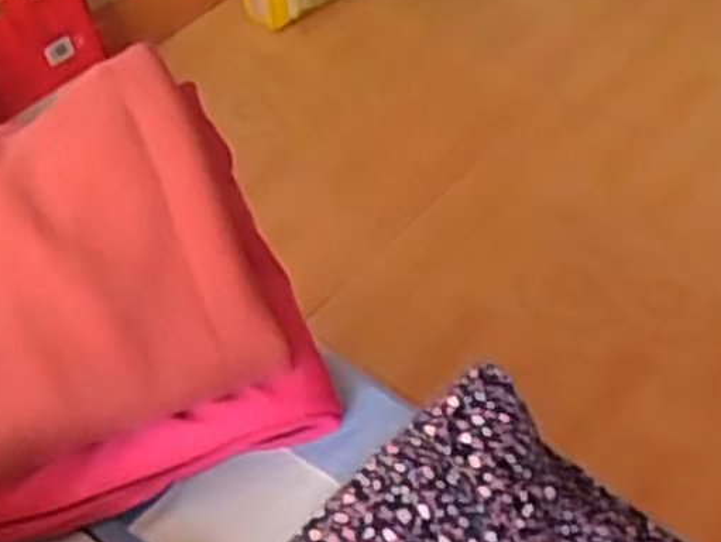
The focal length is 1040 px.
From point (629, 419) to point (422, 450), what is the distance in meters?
0.752

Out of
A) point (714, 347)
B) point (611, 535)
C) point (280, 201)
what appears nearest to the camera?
point (611, 535)

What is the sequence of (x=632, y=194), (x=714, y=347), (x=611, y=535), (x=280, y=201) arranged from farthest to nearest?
(x=280, y=201) > (x=632, y=194) > (x=714, y=347) > (x=611, y=535)

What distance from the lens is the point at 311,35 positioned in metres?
1.719

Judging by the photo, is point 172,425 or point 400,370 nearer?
point 172,425

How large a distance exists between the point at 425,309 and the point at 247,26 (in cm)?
66.2

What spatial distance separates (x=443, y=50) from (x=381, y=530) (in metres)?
1.192

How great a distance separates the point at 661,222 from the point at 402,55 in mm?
503

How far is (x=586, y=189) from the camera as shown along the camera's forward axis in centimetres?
147.6

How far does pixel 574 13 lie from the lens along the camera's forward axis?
5.755 ft

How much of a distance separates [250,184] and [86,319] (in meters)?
0.972

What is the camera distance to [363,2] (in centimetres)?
176.3

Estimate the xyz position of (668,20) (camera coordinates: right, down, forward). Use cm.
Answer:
(50.1, -40.9, 170.5)

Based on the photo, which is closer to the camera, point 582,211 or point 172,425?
point 172,425

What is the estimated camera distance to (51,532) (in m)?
0.666

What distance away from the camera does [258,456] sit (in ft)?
2.310

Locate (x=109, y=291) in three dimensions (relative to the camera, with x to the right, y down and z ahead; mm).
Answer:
(-161, 13, 665)

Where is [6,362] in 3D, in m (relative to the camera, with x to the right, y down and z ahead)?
(-0.219, 0.056, 0.640)

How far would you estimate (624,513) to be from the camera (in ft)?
2.215

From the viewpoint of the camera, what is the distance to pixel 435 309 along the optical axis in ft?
4.584

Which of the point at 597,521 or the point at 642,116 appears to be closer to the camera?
the point at 597,521

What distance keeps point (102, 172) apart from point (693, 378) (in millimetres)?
878

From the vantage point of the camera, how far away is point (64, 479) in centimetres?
65.8
